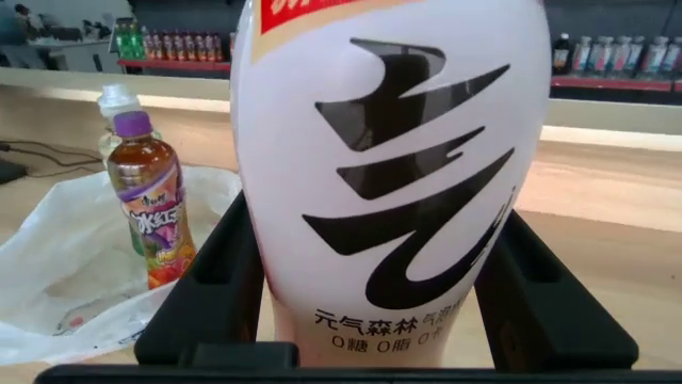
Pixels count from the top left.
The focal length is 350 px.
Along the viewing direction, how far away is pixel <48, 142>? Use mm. About 831 millimetres
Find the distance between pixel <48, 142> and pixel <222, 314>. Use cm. About 101.8 centimetres
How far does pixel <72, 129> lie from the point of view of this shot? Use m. About 0.778 metres
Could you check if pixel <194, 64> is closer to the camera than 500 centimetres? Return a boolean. True
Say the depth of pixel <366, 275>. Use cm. About 7.5 centimetres
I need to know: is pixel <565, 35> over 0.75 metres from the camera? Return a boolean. True
